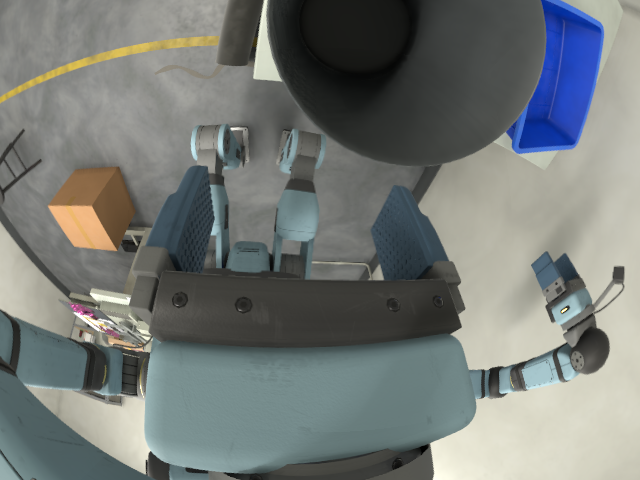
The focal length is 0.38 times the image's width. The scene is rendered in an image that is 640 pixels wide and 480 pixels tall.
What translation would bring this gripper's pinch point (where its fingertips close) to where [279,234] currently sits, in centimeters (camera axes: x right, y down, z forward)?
(-12.2, 0.3, 66.8)

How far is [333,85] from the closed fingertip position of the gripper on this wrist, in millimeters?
267

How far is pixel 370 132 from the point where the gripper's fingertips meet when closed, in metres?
0.167

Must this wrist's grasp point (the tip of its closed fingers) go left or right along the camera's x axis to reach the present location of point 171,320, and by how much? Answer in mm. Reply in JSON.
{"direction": "left", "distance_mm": 27}

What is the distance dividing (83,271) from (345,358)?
11.734 feet

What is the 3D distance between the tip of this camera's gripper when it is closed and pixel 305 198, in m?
0.665

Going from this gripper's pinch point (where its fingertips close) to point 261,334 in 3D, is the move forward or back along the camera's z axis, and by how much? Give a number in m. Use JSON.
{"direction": "back", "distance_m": 0.073}

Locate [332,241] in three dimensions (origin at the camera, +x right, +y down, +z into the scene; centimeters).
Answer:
(10.3, 1.2, 200.9)

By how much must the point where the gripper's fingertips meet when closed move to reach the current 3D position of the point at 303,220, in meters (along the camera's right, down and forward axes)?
(-0.042, -0.041, 0.648)

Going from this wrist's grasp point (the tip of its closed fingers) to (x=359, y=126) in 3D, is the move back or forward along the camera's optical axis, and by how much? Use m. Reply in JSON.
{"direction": "forward", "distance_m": 0.119}

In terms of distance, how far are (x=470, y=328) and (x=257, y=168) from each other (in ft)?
4.864

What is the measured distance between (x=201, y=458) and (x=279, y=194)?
1.592 m

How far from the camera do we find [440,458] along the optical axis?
934 millimetres

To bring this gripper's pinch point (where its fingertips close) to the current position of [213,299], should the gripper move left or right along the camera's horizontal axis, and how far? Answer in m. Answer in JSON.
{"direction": "left", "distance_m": 0.017}

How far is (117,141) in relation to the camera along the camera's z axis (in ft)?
3.437

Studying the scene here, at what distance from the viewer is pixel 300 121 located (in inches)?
46.72

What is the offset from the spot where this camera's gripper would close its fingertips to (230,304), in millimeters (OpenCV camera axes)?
(-13, 38, -70)

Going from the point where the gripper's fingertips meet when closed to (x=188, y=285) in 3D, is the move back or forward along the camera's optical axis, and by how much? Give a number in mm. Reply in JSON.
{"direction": "back", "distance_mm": 69}

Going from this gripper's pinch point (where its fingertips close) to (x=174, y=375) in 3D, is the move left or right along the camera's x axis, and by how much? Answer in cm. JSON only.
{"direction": "left", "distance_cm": 2.3}

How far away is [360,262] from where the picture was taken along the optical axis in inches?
90.02
